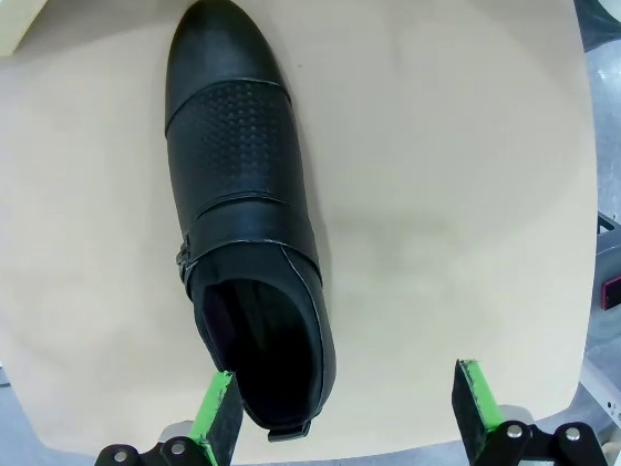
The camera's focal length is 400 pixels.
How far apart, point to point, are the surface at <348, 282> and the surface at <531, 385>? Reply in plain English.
The vector from the surface at <348, 282> to the surface at <531, 385> has a length of 20.3 cm.
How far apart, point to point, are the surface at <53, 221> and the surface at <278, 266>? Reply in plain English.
The vector from the surface at <53, 221> to the surface at <278, 266> has a length of 22.9 cm.
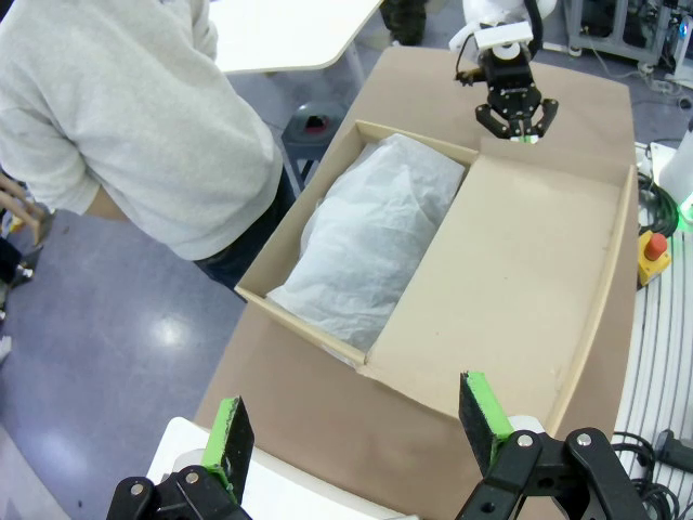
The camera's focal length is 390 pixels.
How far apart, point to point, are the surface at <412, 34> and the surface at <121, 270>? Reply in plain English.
The vector from the surface at <412, 34> to the surface at <121, 270> has a length of 230.3 cm.
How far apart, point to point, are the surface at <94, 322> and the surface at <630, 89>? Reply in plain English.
The vector from the surface at <94, 322> to the surface at <630, 89> has a length of 346.4 cm.
